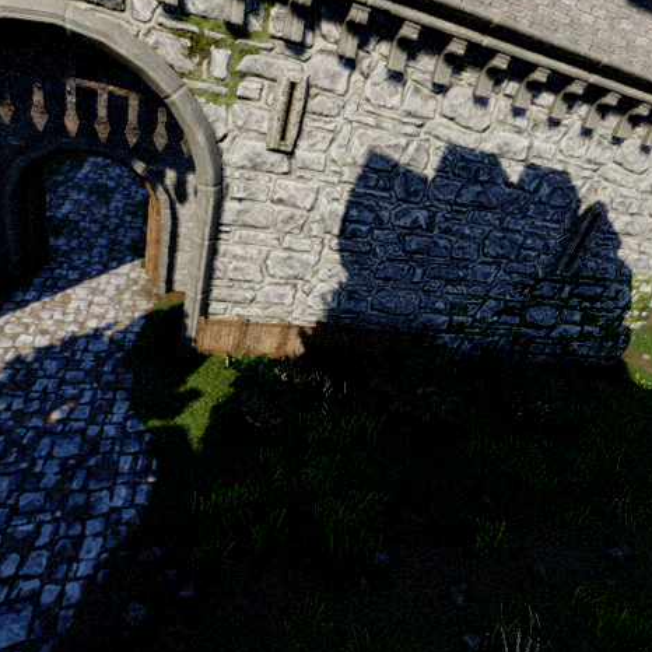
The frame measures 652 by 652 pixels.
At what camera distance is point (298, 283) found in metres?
10.6

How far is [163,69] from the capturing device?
7.22 metres

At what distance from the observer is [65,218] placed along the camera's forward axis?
14.4 m

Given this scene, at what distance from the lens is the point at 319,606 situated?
23.4 ft

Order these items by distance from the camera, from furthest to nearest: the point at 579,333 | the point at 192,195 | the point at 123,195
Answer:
the point at 123,195 > the point at 579,333 > the point at 192,195

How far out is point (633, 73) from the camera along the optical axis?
27.7 ft

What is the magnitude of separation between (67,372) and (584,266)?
13.3 meters

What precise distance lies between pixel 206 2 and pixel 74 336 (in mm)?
7633

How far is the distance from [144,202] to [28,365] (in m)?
8.31

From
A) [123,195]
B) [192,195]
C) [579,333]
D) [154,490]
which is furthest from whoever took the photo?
[123,195]

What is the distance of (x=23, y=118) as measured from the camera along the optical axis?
9.61m

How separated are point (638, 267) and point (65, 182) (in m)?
19.1

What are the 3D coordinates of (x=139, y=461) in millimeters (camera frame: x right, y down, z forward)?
(-3340, 2372, 8664)

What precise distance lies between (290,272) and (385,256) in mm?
2334

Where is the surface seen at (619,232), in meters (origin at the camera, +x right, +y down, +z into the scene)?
(8.23, -2.63, 11.81)

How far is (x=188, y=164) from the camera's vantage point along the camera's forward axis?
10.9 metres

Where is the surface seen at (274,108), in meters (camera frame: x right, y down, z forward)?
(-0.94, -4.07, 8.00)

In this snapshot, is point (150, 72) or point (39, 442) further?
point (39, 442)

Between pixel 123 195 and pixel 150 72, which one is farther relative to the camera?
pixel 123 195

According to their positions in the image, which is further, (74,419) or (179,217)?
(179,217)

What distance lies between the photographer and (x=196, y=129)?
7853 mm

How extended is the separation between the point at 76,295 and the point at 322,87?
26.9ft

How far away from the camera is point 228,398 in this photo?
10.1 meters
